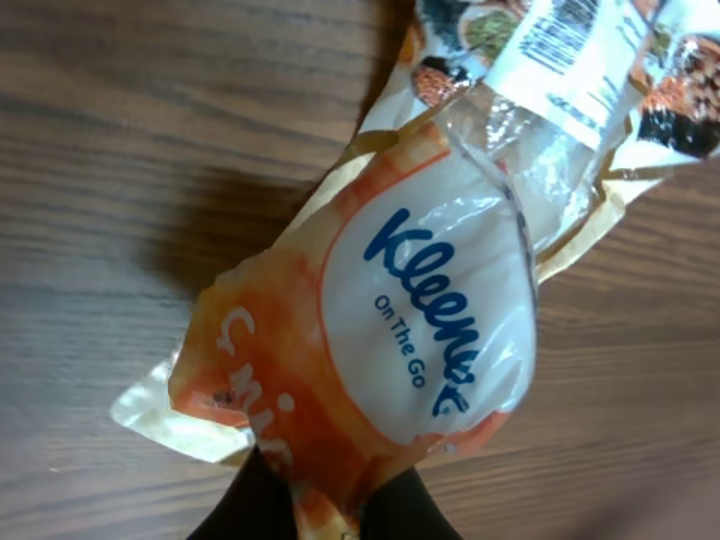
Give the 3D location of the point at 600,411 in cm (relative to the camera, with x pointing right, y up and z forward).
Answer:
(14.4, -8.5, 29.7)

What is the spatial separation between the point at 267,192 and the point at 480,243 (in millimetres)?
110

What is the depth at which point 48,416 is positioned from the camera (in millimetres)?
183

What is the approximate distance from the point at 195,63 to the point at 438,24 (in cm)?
7.1

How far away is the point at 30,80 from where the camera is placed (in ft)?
0.43

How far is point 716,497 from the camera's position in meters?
0.41

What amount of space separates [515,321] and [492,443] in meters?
0.23

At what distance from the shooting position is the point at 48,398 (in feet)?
0.59

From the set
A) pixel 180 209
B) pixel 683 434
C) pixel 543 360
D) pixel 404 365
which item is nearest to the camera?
pixel 404 365

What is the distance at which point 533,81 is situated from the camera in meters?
0.13

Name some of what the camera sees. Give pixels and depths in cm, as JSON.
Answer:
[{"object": "printed label", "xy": [578, 60], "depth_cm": 12.9}]

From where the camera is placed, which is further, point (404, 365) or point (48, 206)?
point (48, 206)

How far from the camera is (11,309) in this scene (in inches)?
6.25

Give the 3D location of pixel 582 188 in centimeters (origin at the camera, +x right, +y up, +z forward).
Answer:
(7.2, 2.6, 16.0)

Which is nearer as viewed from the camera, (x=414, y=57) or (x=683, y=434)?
(x=414, y=57)

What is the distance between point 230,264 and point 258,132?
1.92 inches

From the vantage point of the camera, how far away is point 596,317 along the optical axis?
25.3 cm

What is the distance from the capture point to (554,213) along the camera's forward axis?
160 millimetres
